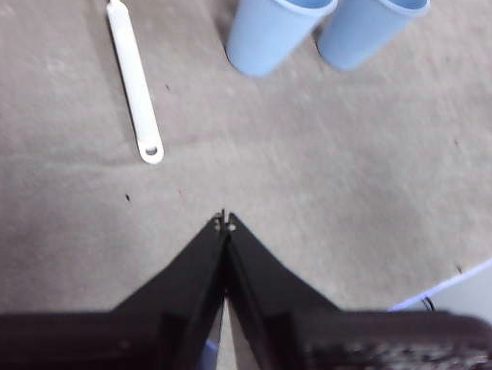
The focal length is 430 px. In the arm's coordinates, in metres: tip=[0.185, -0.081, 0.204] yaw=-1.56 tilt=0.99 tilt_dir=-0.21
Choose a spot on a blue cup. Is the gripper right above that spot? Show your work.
Blue cup: at (369, 22)
Where the gripper would land: (129, 343)
Gap right in the image: about 0.189 m
Gap up in the image: about 0.287 m
Image right, in the arm's axes = (cos(yaw), sin(yaw)) = (cos(-1.56), sin(-1.56)) = (0.011, -1.000)
Image up, in the arm's axes = (-sin(yaw), cos(yaw)) = (1.000, 0.011)
Move = gap right * image right + gap up * image up = 0.189 * (0.011, -1.000) + 0.287 * (1.000, 0.011) = (0.289, -0.186) m
New position = tip + move = (0.185, -0.081) + (0.289, -0.186) = (0.474, -0.267) m
Length of the move = sqrt(0.289^2 + (-0.186)^2) = 0.344 m
Lined up (within 0.02 m)? 0.344 >= 0.02, so no
